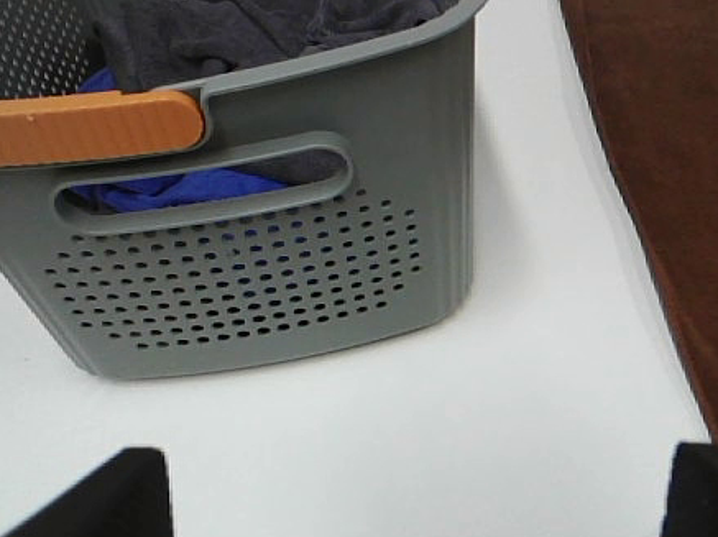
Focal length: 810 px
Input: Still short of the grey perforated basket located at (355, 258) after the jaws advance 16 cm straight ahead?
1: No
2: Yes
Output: 2
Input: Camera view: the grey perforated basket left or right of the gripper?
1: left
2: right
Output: 1
